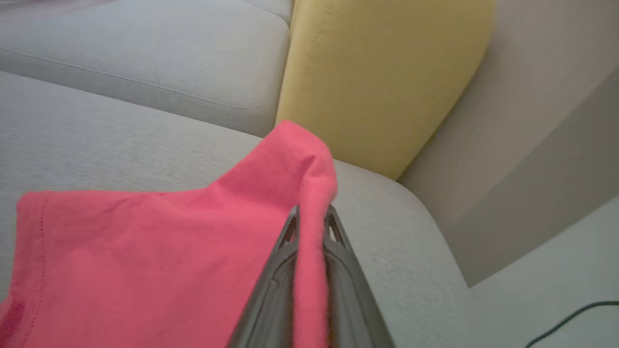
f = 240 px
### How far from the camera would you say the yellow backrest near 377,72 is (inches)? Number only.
15.2

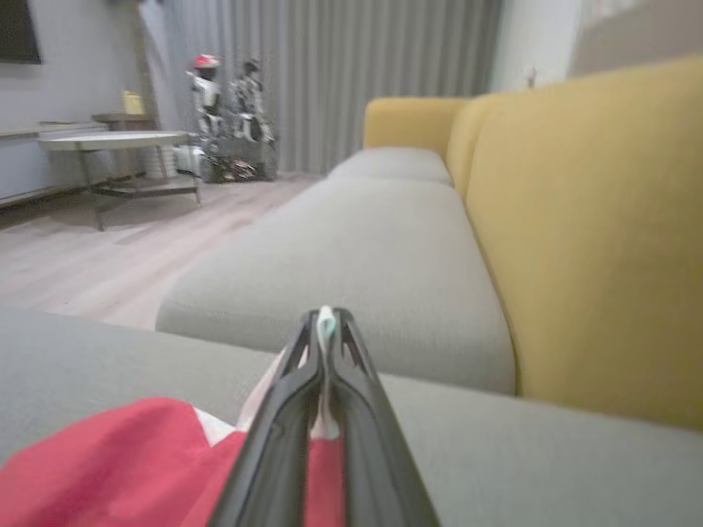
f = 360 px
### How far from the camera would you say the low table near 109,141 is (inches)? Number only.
70.1

